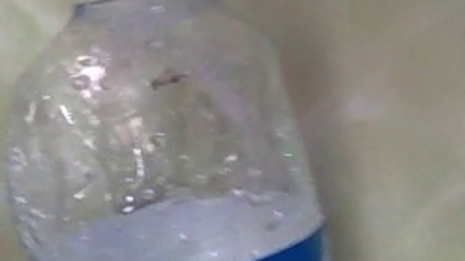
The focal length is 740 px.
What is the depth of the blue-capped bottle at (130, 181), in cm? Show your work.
Real size ≈ 5.3 cm
Opposite edges: (13, 202), (305, 152)
Size in pixels = √((305 − 13)² + (202 − 152)²) = 296 px
Distance = focal length × real size / size in pixels = 740 × 5.3 / 296 = 13.2 cm
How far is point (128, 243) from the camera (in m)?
0.120
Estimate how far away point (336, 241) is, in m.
0.172
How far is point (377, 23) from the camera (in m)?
0.167
